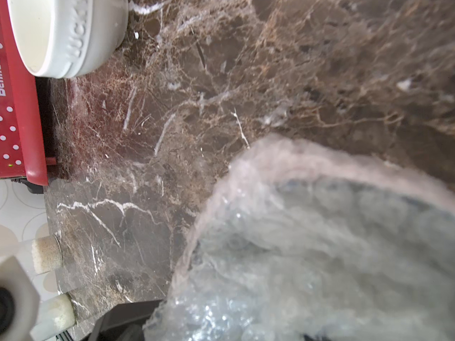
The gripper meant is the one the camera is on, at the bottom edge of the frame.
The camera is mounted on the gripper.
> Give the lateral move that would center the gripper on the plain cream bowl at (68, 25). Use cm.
10.0 cm to the left
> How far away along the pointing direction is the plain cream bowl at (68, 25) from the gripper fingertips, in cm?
about 11.9 cm
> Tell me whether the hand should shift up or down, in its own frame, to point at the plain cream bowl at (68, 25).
up
